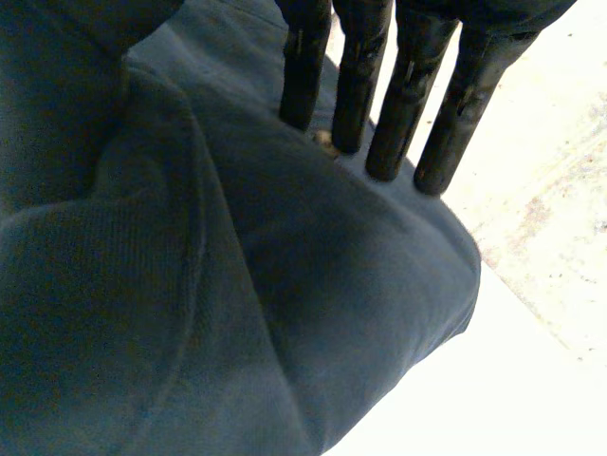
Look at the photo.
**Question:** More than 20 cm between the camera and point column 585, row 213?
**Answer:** Yes.

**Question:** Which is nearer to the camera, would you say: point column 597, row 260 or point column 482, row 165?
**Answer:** Point column 597, row 260.

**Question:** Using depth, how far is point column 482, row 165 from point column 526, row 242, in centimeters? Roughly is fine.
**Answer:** 14 cm.

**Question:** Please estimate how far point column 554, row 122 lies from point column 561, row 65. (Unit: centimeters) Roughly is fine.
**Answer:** 9 cm.

